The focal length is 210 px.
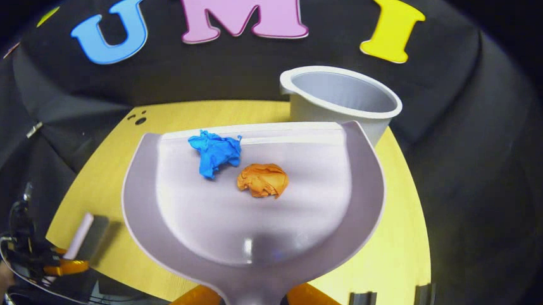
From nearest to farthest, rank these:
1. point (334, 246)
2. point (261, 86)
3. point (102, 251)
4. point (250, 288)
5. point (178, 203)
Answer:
point (250, 288)
point (334, 246)
point (178, 203)
point (102, 251)
point (261, 86)

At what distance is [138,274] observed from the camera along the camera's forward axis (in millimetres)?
266

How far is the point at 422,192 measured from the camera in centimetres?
58.2

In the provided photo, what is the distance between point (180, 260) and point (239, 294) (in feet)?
0.15

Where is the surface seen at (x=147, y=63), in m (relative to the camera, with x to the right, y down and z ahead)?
(-0.377, -0.351, 0.507)

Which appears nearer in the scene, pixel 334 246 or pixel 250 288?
pixel 250 288

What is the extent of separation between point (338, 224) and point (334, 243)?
0.02m

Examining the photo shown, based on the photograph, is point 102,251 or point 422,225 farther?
point 422,225

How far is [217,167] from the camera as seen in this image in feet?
0.54

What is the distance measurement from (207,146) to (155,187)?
6.2 centimetres

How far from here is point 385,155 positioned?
54.6 centimetres

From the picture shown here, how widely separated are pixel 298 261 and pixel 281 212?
4.3 centimetres

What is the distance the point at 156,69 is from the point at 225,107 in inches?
11.67

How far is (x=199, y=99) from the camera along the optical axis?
0.66 m

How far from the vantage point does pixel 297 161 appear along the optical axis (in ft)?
0.54

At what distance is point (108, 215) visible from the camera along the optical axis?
36.8 cm

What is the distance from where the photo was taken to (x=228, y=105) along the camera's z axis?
716 mm

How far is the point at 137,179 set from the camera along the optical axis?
0.13m

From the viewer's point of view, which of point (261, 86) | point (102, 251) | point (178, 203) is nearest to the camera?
point (178, 203)

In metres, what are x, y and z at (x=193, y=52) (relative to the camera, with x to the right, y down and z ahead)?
(-0.214, -0.347, 0.501)

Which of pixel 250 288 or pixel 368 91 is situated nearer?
pixel 250 288

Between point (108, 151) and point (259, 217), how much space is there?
2.351 ft

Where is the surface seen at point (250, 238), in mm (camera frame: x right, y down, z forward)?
(-14, 69, 132)
